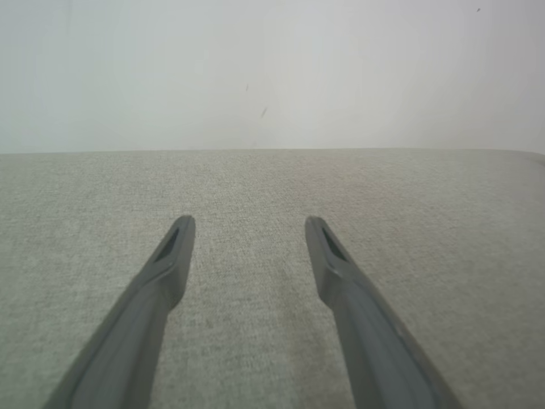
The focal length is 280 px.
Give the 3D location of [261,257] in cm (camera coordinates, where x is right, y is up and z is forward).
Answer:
(-0.5, -2.6, 13.2)

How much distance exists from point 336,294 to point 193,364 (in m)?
0.051

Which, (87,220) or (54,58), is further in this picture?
(54,58)

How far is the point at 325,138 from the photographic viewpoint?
532mm

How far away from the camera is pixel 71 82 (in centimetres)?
34.4

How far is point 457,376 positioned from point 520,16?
2.428 ft

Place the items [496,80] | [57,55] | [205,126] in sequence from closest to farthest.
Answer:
1. [57,55]
2. [205,126]
3. [496,80]

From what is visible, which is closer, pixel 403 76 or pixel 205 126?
pixel 205 126

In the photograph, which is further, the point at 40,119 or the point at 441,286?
the point at 40,119

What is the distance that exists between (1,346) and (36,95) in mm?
398

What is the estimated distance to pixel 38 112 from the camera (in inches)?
13.55

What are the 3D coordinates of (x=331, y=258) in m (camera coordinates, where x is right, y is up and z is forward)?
(0.018, -0.017, 0.087)

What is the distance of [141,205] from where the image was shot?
154 mm

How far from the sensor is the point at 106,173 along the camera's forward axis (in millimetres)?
191

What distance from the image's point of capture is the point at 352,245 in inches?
5.97

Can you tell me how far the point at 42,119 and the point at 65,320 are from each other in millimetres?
397

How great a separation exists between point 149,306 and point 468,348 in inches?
4.72

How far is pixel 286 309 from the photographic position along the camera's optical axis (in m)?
0.109

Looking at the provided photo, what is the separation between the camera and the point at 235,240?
140 millimetres

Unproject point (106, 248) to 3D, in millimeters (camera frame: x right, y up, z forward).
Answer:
(-78, -21, 120)

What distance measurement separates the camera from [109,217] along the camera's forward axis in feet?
0.459

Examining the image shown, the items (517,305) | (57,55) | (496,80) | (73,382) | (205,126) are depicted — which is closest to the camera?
(73,382)

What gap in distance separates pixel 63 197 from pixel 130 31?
30.2 centimetres
